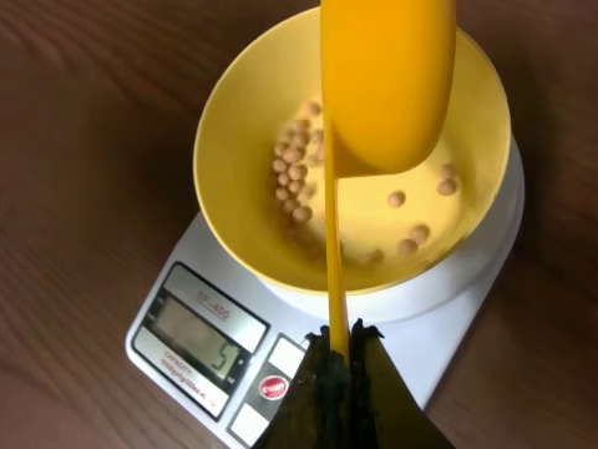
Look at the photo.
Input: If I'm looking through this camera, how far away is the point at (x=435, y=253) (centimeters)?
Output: The depth is 14.1 centimeters.
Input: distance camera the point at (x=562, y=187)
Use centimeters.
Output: I'd say 19.5 centimeters.
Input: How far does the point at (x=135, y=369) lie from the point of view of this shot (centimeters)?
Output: It's 24.3 centimeters away.
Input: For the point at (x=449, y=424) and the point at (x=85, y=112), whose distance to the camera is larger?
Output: The more distant is the point at (x=85, y=112).
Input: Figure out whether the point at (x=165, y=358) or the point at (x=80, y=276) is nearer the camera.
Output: The point at (x=165, y=358) is closest.
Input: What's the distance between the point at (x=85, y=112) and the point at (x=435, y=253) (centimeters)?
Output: Looks like 28.6 centimeters.
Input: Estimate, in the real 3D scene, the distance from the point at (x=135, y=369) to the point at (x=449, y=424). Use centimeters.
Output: They're about 17.6 centimeters apart.
